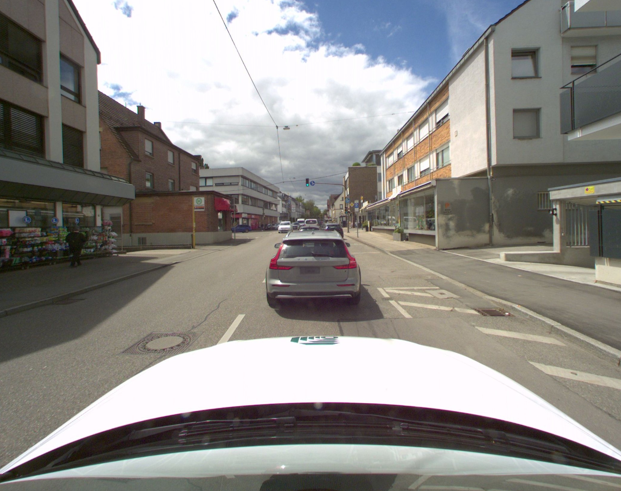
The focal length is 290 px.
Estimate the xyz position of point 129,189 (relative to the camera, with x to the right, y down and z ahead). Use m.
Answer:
(-9.51, -2.92, 15.16)

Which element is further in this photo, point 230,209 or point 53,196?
point 230,209

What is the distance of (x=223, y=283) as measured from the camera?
26.9 ft

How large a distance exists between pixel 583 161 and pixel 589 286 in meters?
10.8

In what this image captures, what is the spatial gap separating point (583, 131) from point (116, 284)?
42.8 feet

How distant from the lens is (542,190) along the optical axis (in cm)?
1370

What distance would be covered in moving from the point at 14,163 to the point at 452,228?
56.6 feet

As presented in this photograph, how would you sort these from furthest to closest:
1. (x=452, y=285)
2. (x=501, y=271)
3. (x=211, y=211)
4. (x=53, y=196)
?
(x=211, y=211) > (x=53, y=196) > (x=501, y=271) > (x=452, y=285)

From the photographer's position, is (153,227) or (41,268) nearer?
(41,268)

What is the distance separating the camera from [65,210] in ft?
41.5

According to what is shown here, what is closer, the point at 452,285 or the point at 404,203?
the point at 452,285

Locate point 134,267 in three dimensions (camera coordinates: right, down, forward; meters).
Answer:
(-6.97, 0.83, 11.60)

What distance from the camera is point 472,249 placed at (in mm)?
13143

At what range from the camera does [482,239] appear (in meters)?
14.0

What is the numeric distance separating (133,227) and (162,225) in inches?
93.4

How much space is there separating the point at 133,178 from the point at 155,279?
1841 centimetres

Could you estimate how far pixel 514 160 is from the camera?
1320 centimetres

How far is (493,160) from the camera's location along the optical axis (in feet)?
44.2

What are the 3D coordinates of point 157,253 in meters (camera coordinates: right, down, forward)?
(-8.90, 0.42, 17.06)

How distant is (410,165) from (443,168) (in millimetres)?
7238

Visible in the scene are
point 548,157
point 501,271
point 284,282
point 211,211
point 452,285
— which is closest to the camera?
point 284,282

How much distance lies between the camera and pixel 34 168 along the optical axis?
10.1m

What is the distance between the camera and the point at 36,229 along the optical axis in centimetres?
1078
